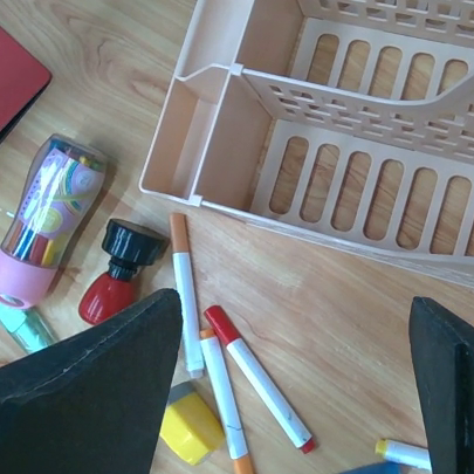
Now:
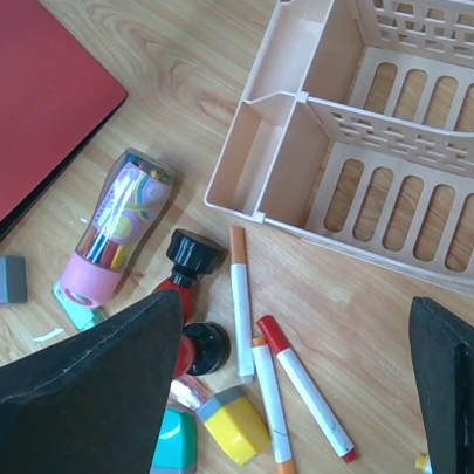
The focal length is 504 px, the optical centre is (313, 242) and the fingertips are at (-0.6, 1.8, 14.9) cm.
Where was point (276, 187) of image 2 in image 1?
[214, 168]
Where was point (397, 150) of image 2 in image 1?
[342, 125]
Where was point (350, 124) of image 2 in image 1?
[290, 98]
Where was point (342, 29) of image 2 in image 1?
out of view
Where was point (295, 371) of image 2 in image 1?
[247, 362]
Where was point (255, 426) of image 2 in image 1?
[207, 423]
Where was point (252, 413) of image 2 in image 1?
[203, 410]
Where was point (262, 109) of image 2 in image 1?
[197, 86]
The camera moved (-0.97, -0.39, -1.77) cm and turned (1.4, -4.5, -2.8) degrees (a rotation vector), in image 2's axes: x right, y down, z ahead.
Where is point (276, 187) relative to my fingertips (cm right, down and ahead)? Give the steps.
Match in image 1: (214, 168)
Lens distortion: small
With the camera's turn undone = (214, 168) rotated by (-1.4, 4.5, 2.8) degrees = (258, 178)
Parallax in x = 258 - 276 = -18 px
Pixels from centre = 258 - 313 = -55 px
Depth = (focal length · move right - pixels from centre · move ahead) / parallax = (504 · (-0.97) - (-55) · (-1.77)) / (-18) = (-488.88 - 97.35) / (-18) = -586.23 / (-18) = 32.6 cm
Right of the camera = (x - centre x) · depth / focal length = (276 - 313) · 32.6 / 504 = -2.4 cm
Down from the camera = (y - centre y) · depth / focal length = (187 - 242) · 32.6 / 504 = -3.6 cm
Offset = (right, down, depth) - fingertips = (-2.4, -3.6, 32.6) - (-0.6, 1.8, 14.9) = (-1.8, -5.4, 17.7) cm
Would the fingertips close on that exact spot? no
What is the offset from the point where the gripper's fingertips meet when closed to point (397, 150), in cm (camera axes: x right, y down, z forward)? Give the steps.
Match in image 1: (342, 125)
Lens distortion: small, but the parallax is too slight for a reliable depth
Estimated depth ≈ 35.7 cm
Right of the camera = (x - centre x) · depth / focal length = (397 - 313) · 35.7 / 504 = 6.0 cm
Down from the camera = (y - centre y) · depth / focal length = (150 - 242) · 35.7 / 504 = -6.5 cm
Offset = (right, down, depth) - fingertips = (6.0, -6.5, 35.7) - (-0.6, 1.8, 14.9) = (6.6, -8.3, 20.8) cm
Would the fingertips close on that exact spot? no
